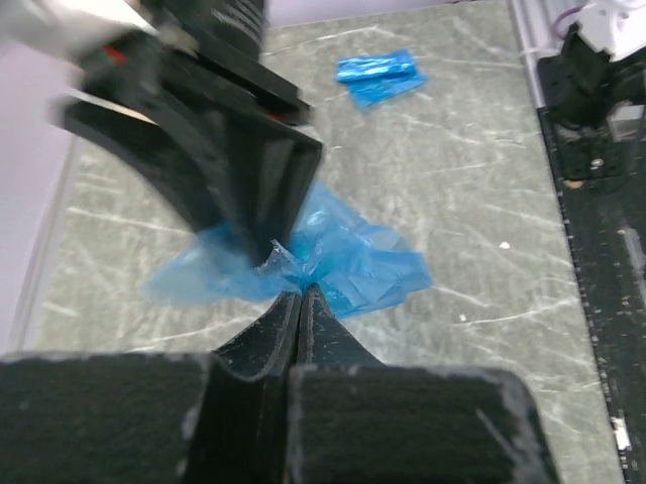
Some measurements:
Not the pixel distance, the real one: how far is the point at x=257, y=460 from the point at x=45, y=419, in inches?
~1.5in
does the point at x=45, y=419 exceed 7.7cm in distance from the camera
No
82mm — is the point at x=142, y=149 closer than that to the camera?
No
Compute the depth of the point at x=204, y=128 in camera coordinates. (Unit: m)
~0.157m
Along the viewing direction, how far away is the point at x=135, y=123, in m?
~0.187m
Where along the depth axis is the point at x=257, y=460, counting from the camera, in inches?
~2.4in
